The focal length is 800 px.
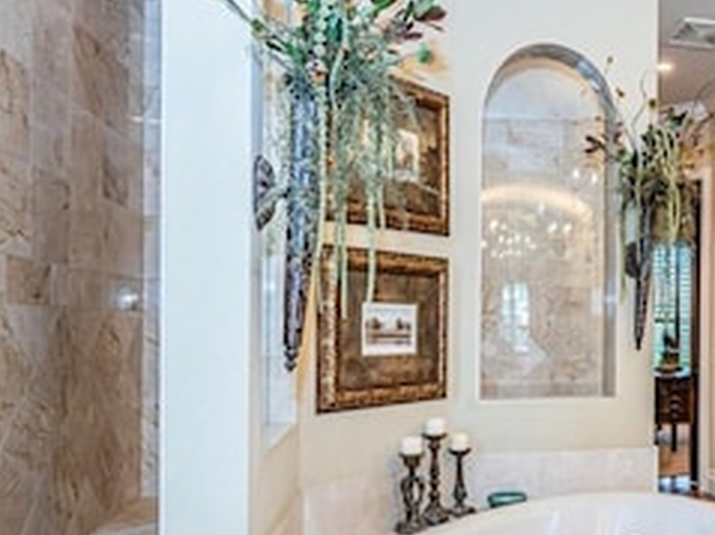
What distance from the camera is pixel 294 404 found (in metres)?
2.49

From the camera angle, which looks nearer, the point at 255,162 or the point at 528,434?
the point at 255,162

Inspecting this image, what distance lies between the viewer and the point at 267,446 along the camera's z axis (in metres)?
2.12

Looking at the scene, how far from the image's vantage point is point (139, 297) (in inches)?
159

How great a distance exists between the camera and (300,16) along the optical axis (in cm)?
212

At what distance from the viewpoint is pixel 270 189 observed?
6.65ft

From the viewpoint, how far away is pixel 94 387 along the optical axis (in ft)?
11.7

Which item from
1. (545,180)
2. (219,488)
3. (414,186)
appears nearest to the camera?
(219,488)

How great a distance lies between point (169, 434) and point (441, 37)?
6.71 ft

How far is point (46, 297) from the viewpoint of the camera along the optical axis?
316 cm

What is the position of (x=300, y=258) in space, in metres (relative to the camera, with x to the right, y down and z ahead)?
(-0.12, -0.01, 2.14)

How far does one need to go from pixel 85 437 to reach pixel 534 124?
2240mm

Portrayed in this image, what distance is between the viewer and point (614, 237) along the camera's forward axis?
349cm

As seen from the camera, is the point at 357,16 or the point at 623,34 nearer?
the point at 357,16

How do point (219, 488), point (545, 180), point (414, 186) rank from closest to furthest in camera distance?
point (219, 488) < point (414, 186) < point (545, 180)

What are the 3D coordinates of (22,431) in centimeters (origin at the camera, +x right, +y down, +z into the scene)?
(-102, 55, 293)

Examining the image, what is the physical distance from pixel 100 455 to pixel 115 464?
0.19 m

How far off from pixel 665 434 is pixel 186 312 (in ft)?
22.9

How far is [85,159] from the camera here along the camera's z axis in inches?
140

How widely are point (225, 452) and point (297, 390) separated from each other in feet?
2.28

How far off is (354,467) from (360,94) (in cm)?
135

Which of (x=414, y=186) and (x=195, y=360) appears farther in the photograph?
(x=414, y=186)

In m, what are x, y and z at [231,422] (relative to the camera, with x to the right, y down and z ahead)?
(-0.25, 0.35, 1.86)
